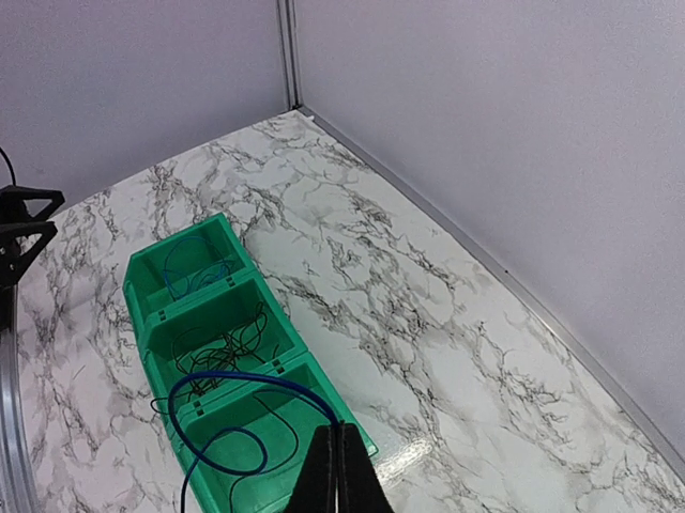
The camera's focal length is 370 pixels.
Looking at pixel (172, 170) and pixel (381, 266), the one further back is pixel (172, 170).
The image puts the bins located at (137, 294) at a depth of 455 mm.
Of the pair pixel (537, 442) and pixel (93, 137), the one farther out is pixel (93, 137).
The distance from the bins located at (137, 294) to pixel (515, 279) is 536 mm.
